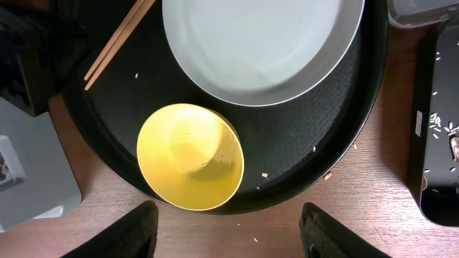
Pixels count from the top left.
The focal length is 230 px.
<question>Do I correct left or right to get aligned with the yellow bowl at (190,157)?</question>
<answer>Left.</answer>
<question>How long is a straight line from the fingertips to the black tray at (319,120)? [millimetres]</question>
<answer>190 mm.</answer>
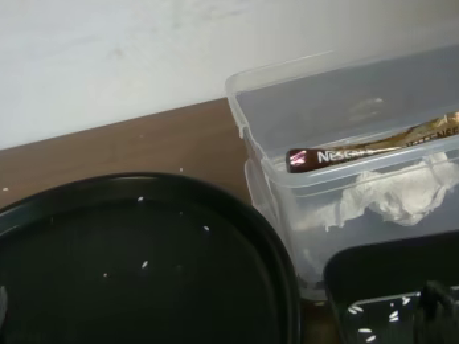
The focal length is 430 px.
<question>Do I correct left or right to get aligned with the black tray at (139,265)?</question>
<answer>Left.</answer>
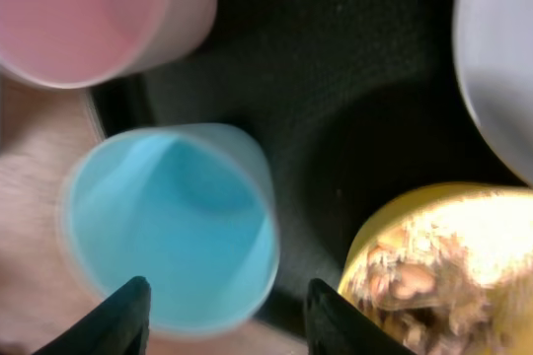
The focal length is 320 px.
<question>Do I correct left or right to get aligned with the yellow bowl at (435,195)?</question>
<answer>Right.</answer>
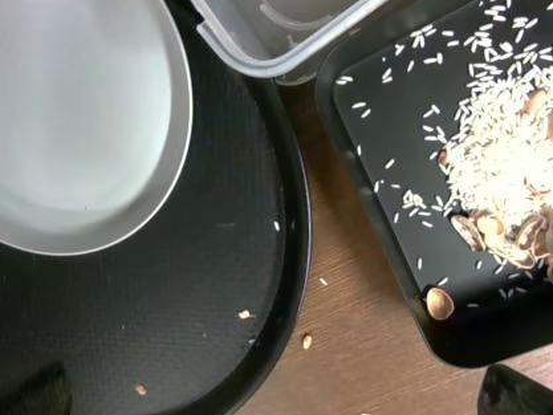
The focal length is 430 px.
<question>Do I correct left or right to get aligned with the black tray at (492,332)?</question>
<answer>Right.</answer>
